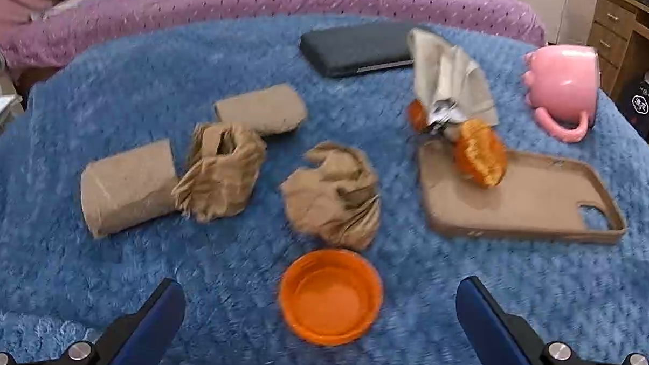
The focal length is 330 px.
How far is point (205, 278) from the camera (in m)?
0.144
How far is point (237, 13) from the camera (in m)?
0.846
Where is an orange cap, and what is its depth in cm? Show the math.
Position in the image: (332, 292)
Edges: (278, 297), (382, 297)
Size in the image = 382 − 278 = 104 px
Physical size ≈ 4.2 cm
Depth = focal length × physical size ÷ size in the image = 330 × 4.2 ÷ 104 = 13.3 cm
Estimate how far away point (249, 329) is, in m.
0.127
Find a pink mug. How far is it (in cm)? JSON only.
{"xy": [562, 78], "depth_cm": 22.3}
